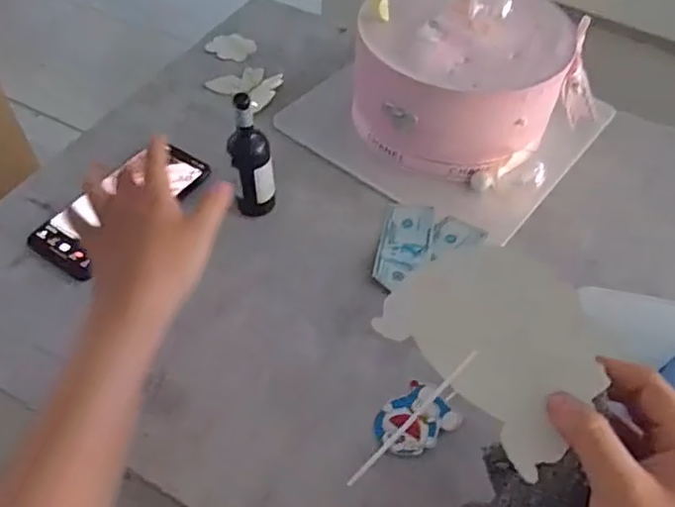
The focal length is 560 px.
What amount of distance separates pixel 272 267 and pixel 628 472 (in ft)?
1.02

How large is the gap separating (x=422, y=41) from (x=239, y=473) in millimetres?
381

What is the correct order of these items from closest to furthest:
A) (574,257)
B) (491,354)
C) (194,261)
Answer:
1. (491,354)
2. (194,261)
3. (574,257)

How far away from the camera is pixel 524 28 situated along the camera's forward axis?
51.5cm

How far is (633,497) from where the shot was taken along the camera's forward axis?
0.22 m

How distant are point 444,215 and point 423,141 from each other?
0.229 feet

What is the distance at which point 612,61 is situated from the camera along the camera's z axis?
34.32 inches

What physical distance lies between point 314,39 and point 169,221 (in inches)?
16.50

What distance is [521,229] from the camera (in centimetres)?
50.2

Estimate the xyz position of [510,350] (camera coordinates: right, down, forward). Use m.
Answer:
(0.092, 0.051, 0.299)

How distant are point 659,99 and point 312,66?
1.792ft

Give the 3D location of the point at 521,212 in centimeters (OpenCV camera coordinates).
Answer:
(16.6, -3.7, 51.2)

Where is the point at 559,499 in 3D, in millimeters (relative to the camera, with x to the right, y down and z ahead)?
(99, 109, 251)

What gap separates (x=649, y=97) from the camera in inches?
34.04

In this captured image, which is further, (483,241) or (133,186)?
(483,241)

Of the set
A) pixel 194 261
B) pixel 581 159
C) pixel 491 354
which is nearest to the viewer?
pixel 491 354

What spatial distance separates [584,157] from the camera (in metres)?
0.56

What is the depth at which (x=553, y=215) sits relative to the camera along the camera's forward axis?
50.8cm

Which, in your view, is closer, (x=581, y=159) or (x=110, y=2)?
(x=581, y=159)

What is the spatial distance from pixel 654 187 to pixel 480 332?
0.32 m

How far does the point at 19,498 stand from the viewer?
26.9cm

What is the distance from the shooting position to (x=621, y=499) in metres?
0.22

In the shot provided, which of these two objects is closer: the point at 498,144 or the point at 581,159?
the point at 498,144
